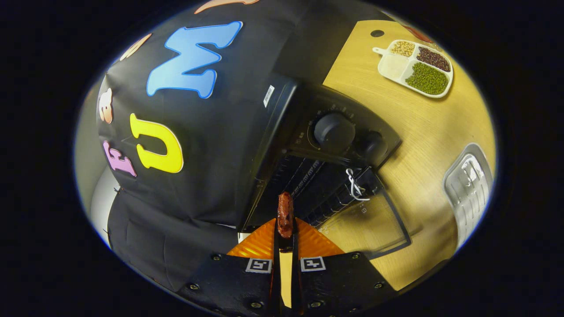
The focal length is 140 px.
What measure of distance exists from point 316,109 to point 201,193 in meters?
0.756

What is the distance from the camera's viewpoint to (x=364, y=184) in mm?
183

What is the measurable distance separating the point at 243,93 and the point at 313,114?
0.370m

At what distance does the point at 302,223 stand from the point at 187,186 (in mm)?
710

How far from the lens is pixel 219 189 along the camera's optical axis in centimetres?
64.2

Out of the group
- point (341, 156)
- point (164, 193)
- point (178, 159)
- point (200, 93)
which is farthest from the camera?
point (164, 193)

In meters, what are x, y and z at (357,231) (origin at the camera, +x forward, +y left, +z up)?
(0.199, -0.133, -0.142)

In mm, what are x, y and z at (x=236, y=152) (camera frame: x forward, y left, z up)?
(520, 177, 43)

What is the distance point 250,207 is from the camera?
19.2cm

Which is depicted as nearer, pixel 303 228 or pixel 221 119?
pixel 303 228

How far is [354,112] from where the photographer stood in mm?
108

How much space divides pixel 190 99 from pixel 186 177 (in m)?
0.413

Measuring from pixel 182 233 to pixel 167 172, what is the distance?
22.87 inches

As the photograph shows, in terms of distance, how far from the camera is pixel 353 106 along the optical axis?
0.343ft

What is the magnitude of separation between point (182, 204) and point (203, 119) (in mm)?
647

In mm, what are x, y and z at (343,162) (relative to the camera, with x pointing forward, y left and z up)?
(157, -71, 0)

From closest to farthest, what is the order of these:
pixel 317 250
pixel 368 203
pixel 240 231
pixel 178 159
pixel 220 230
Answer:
pixel 317 250 → pixel 368 203 → pixel 240 231 → pixel 178 159 → pixel 220 230

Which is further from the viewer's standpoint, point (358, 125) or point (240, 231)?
point (240, 231)

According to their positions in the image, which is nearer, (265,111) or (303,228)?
(303,228)

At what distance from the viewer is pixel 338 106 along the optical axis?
0.102 metres

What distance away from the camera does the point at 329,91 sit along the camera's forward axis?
9.5 cm

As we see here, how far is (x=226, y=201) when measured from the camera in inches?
27.96

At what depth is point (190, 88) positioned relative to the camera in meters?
0.327
